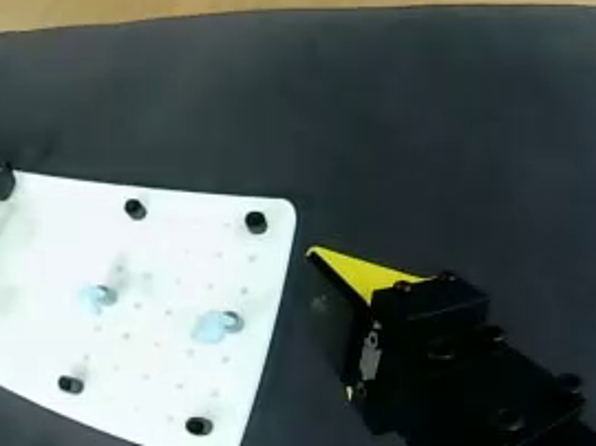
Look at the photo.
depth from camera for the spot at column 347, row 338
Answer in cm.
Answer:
It's 9.7 centimetres away.
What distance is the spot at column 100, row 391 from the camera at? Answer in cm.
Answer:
I'd estimate 24.6 centimetres.
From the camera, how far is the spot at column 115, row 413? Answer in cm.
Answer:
Its depth is about 24.0 centimetres.
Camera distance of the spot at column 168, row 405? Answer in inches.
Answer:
9.5 inches.
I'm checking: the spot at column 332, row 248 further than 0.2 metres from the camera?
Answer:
Yes.
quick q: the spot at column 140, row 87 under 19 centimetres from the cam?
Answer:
No.
